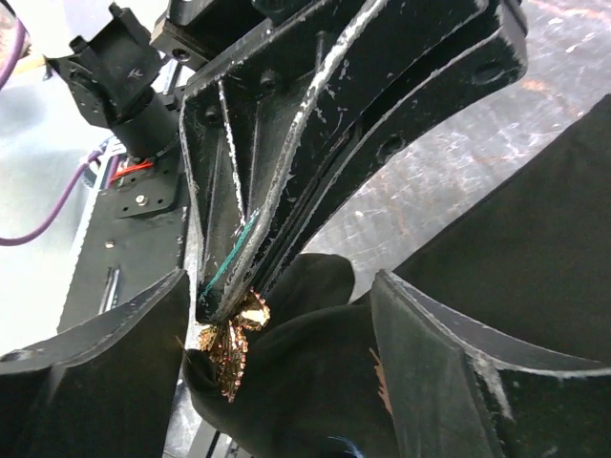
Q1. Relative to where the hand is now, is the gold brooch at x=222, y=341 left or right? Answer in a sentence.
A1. The answer is left.

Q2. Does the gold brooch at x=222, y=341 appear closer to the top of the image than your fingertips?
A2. No.

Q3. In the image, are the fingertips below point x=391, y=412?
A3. No.

